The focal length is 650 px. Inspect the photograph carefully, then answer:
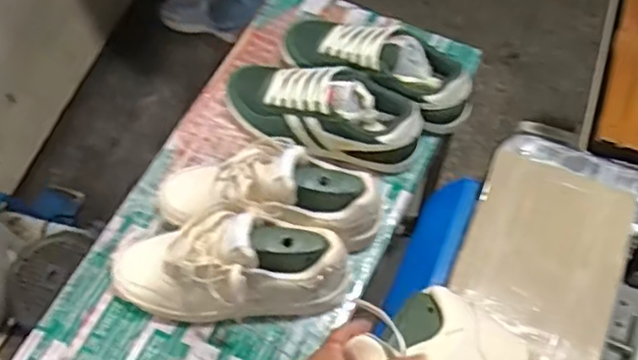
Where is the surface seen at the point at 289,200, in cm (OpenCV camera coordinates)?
(-3.1, 2.2, 67.7)

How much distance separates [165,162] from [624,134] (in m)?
0.625

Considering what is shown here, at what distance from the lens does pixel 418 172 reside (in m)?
0.808

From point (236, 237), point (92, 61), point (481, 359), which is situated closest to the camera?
point (481, 359)

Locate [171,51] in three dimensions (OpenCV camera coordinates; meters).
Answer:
(-0.401, -0.348, 1.762)

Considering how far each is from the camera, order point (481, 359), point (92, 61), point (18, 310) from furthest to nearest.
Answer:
1. point (92, 61)
2. point (18, 310)
3. point (481, 359)

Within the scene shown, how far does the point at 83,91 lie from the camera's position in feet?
5.496

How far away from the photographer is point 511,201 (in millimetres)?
713

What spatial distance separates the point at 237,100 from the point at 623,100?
0.535 meters

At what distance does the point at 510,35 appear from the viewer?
1761 millimetres

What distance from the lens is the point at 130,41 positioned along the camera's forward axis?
1746 millimetres

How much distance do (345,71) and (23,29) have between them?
926 mm

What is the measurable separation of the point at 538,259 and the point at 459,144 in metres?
0.982

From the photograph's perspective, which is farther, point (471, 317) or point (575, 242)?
point (575, 242)

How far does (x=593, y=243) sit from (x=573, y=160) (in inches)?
3.91

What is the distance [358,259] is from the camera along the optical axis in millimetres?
771

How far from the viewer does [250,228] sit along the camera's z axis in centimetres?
64.3

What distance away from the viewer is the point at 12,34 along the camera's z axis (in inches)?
53.51

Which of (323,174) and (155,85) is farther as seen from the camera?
(155,85)

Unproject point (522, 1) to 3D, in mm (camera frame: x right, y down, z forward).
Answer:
(570, -499, 1809)

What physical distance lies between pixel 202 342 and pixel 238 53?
397 millimetres

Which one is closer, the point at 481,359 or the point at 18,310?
the point at 481,359

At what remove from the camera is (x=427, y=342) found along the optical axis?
543 mm
